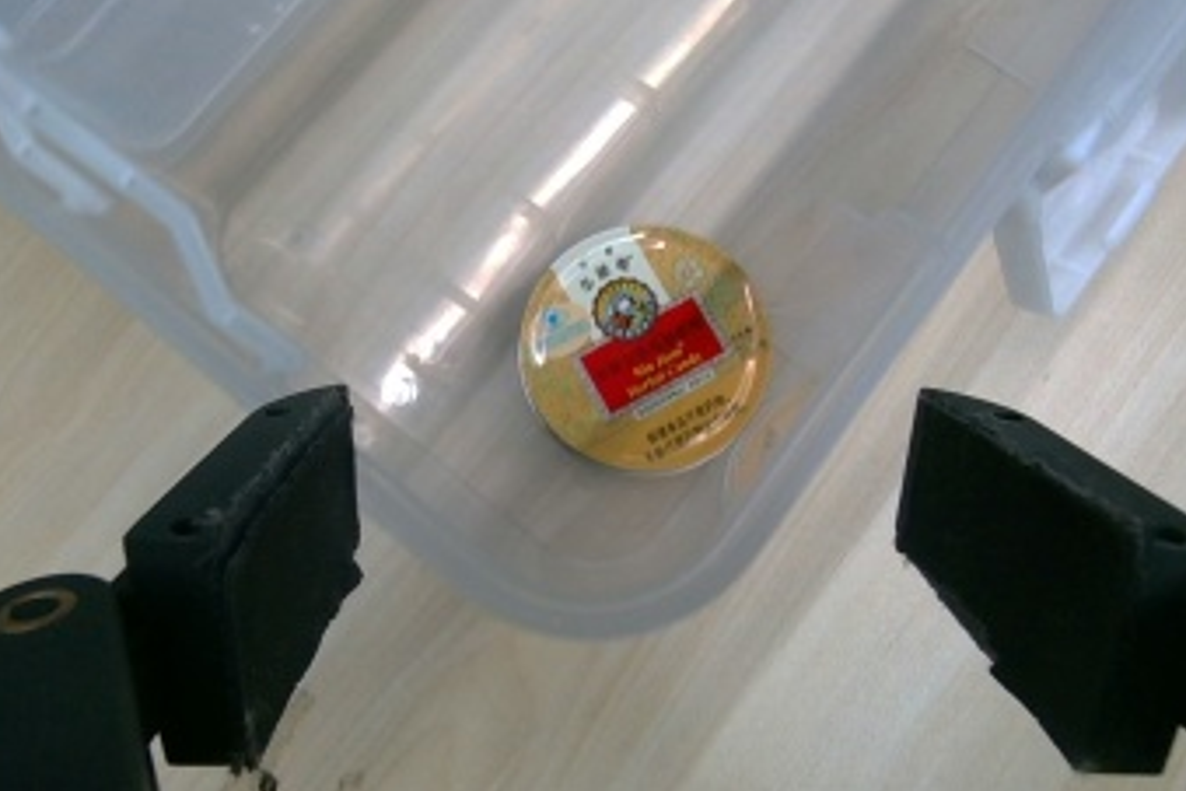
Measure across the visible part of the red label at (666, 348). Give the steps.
Physical size ≈ 3.6 cm
Edge pixels: (593, 388), (707, 326)
Apparent size = sqrt((707 - 593)^2 + (388 - 326)^2) = 130 px
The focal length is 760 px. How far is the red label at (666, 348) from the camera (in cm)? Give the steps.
Depth = focal length * physical size / apparent size = 760 * 3.6 / 130 = 21.0 cm
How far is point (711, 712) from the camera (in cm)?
21.6
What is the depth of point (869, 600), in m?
0.220
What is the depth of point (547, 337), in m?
0.213
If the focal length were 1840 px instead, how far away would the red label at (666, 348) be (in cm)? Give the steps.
Depth = focal length * physical size / apparent size = 1840 * 3.6 / 130 = 51.0 cm
